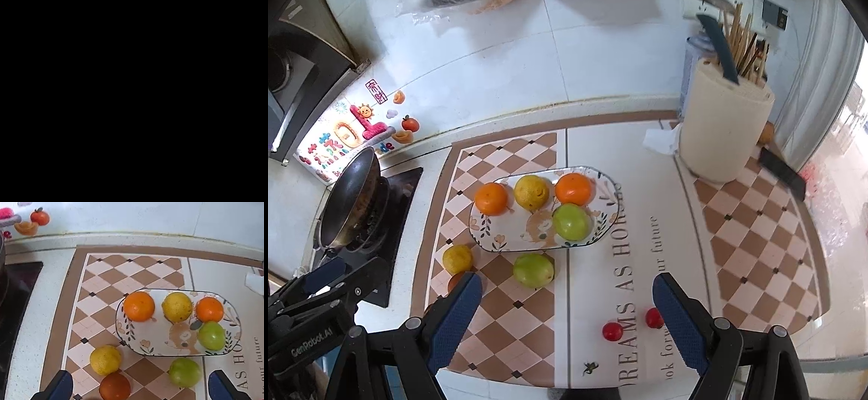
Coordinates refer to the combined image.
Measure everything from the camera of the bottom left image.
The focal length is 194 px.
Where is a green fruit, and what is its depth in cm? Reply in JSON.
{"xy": [185, 372], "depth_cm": 32.3}
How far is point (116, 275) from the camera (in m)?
0.490
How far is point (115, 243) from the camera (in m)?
0.539
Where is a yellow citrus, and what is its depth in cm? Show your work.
Position in the image: (105, 360)
Opposite edges: (99, 346), (111, 372)
Size in pixels = √((111 - 99)² + (372 - 346)²) = 29 px
Actual size ≈ 5.1 cm
Distance = focal length × actual size / size in pixels = 194 × 5.1 / 29 = 34.1 cm
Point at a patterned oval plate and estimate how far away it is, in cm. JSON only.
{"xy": [154, 344], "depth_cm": 39.3}
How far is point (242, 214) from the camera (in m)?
0.431
